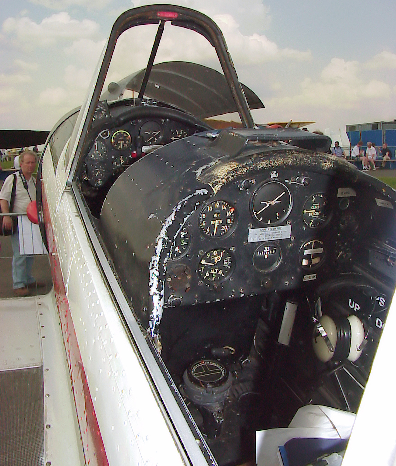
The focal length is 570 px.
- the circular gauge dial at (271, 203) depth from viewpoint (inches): 49.3
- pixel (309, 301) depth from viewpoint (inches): 57.9
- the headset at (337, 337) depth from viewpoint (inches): 50.2
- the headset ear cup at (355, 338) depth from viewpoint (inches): 49.9
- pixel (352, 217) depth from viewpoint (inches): 52.8
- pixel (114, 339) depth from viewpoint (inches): 40.0
